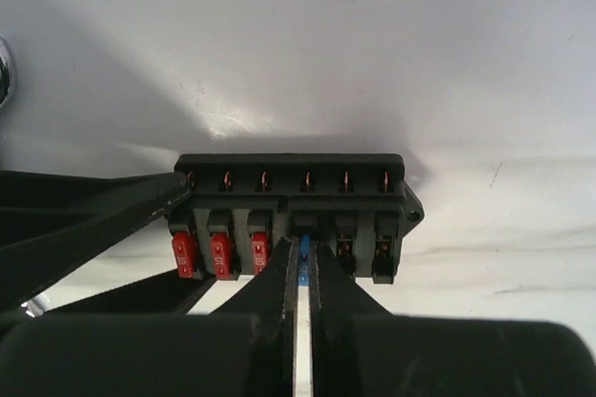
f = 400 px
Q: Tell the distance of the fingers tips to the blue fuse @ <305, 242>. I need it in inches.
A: 0.3in.
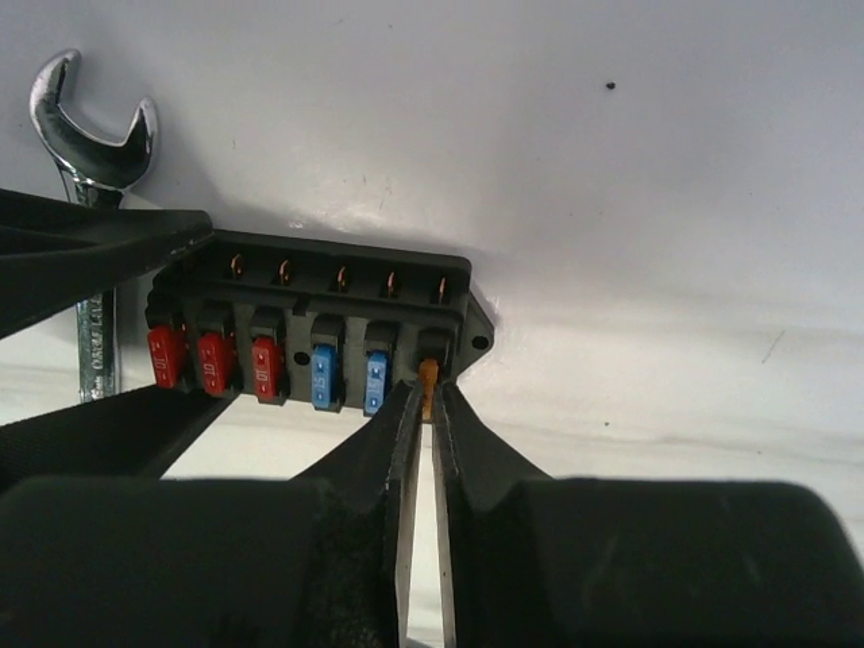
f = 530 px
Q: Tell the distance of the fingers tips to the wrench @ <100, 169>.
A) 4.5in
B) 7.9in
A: A
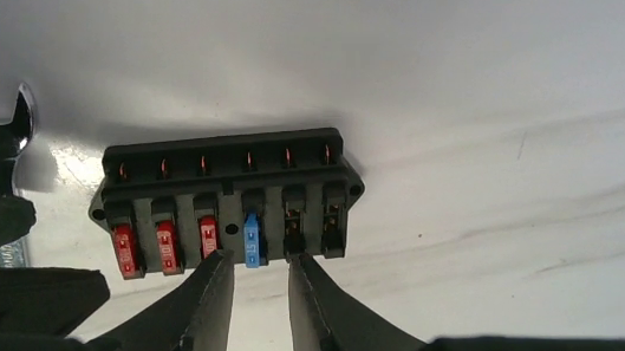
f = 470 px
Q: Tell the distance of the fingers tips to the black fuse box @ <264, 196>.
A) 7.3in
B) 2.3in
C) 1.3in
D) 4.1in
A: C
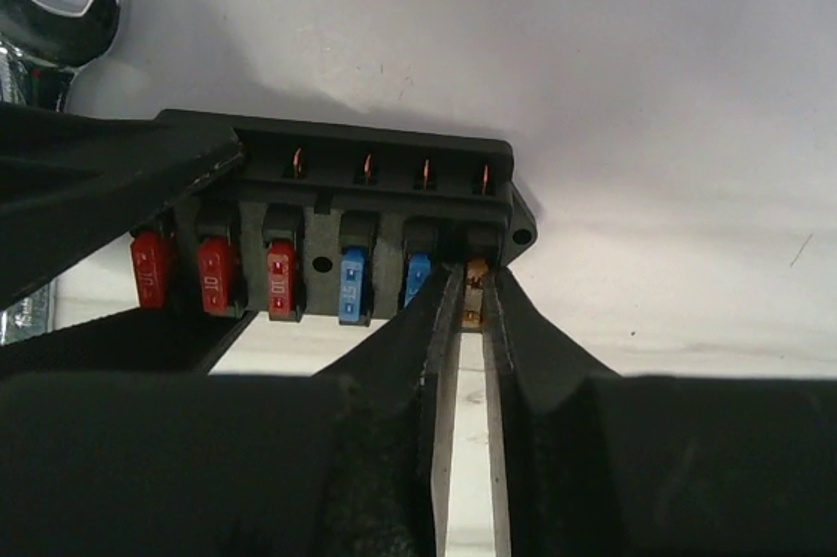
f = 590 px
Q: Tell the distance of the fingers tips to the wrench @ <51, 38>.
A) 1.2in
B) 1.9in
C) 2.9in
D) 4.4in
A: D
